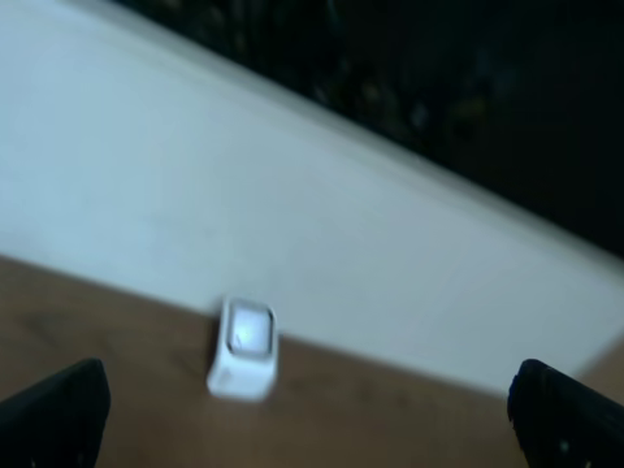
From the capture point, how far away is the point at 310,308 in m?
0.74

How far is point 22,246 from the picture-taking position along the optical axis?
597 mm

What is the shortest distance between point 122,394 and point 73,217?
25.1 centimetres

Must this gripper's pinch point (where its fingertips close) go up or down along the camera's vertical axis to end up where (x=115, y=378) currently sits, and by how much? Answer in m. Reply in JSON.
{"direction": "down", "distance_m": 0.154}

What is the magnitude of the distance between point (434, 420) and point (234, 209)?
21.24 inches

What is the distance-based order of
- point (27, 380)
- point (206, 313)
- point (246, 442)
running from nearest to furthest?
point (27, 380) < point (246, 442) < point (206, 313)

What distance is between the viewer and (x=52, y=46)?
464mm

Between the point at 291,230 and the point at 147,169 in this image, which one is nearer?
the point at 147,169

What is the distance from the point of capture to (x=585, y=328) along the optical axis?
867 millimetres

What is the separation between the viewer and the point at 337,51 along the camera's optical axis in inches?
21.83

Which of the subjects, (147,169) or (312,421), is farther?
(312,421)

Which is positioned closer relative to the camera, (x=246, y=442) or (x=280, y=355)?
(x=246, y=442)

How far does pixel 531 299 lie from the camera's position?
0.80 meters

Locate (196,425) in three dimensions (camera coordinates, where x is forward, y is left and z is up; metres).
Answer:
(0.547, 0.151, -0.250)

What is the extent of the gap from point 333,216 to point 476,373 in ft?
1.74

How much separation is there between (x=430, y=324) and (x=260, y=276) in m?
0.34

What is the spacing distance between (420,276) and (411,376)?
24.8 cm

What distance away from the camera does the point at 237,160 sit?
567mm

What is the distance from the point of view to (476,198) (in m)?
0.67

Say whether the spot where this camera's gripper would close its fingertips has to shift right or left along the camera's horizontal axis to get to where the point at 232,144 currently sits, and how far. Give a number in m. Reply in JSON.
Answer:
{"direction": "left", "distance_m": 0.103}

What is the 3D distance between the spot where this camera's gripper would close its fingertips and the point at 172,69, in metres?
0.49

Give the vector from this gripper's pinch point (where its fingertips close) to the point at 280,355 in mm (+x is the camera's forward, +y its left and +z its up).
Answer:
(621, 52, -173)

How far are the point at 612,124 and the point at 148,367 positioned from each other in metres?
0.80

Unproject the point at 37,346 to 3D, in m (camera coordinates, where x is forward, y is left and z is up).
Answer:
(0.520, 0.345, -0.141)

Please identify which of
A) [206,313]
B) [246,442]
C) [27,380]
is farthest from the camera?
[206,313]

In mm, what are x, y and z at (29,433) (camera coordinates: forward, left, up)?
(70, 48, -34)

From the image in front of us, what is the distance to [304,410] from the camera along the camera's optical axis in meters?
0.65
